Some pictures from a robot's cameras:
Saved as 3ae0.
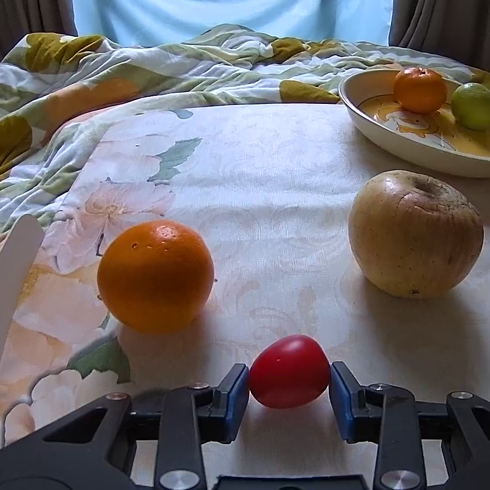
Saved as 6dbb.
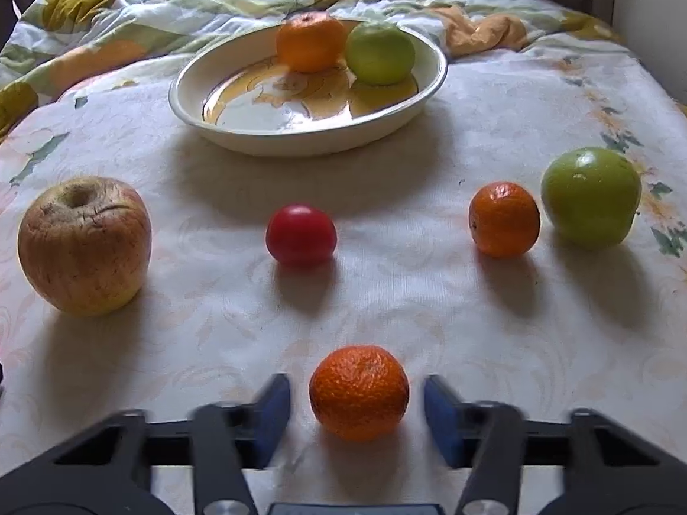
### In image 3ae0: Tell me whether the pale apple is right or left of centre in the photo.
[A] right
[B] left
[A] right

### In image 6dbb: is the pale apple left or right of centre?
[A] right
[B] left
[B] left

